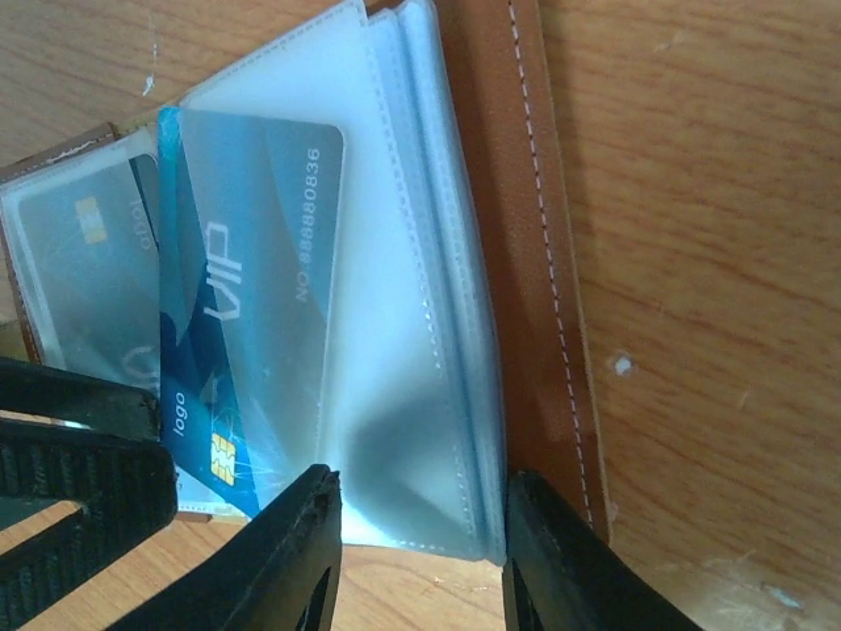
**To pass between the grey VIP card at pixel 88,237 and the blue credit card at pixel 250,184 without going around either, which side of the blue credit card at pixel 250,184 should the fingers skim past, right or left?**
left

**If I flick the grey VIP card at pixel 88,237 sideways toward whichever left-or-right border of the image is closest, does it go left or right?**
left

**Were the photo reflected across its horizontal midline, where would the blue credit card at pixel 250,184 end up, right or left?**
left

